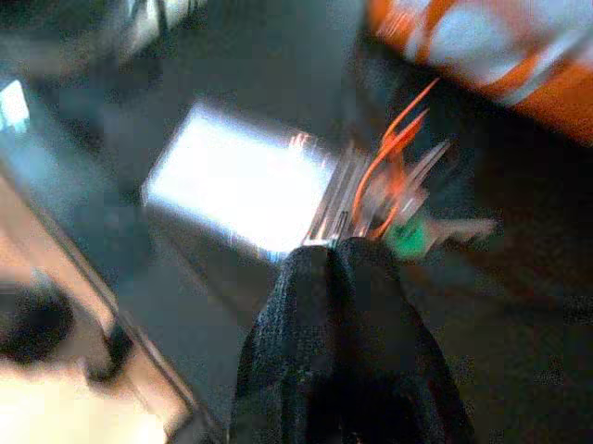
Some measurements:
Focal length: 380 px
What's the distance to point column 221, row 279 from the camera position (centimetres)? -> I'd estimate 17.7 cm.
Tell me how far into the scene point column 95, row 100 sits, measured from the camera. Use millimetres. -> 221 mm.
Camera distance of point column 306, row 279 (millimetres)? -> 74 mm, roughly.
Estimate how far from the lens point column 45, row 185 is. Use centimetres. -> About 20.6 cm.
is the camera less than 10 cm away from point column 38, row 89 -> No
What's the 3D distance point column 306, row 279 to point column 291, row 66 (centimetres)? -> 17.4 cm
